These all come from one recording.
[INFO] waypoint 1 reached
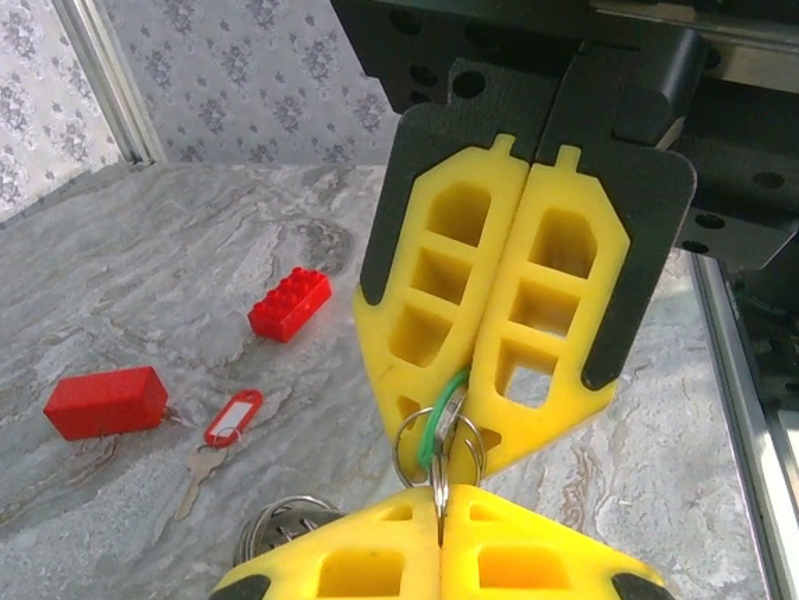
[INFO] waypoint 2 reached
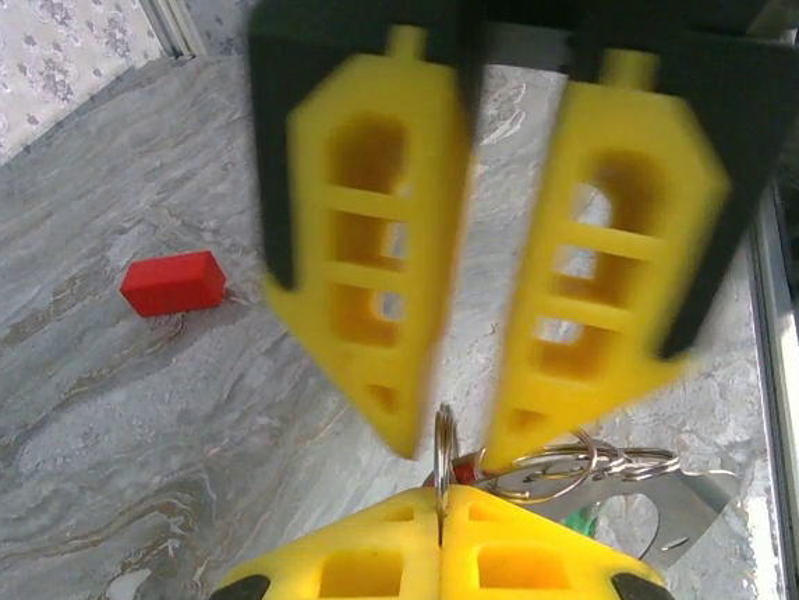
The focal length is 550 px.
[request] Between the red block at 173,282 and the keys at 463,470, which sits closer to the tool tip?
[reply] The keys sits closer.
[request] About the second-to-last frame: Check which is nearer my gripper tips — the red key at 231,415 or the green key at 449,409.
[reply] Closer one's the green key.
